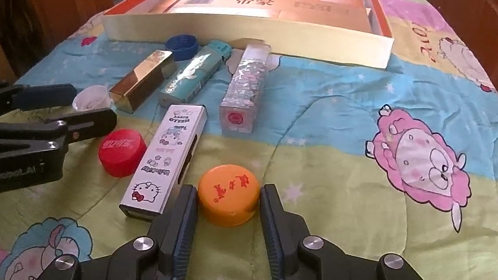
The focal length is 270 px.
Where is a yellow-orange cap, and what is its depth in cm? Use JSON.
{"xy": [227, 191], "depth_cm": 11.9}
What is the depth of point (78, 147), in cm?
16.4
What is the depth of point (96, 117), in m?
0.160
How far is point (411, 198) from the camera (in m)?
0.117
